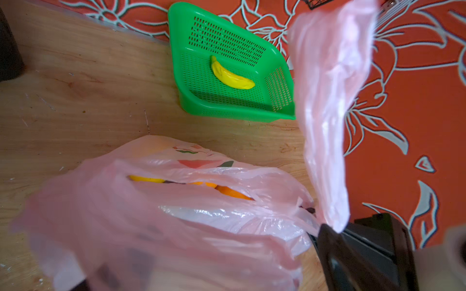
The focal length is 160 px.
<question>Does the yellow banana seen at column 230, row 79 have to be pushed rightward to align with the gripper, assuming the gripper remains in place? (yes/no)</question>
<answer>Yes</answer>
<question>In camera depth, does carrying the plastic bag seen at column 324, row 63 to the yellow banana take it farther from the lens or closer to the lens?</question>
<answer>farther</answer>
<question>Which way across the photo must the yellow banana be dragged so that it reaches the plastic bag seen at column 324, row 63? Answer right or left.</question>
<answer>right</answer>
